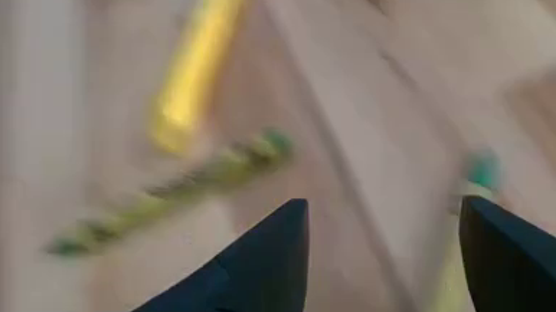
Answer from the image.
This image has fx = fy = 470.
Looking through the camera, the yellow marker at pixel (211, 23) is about 19.6 cm away.
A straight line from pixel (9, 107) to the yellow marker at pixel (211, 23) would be 10.5 cm long.
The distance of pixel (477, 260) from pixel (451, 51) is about 9.7 cm.
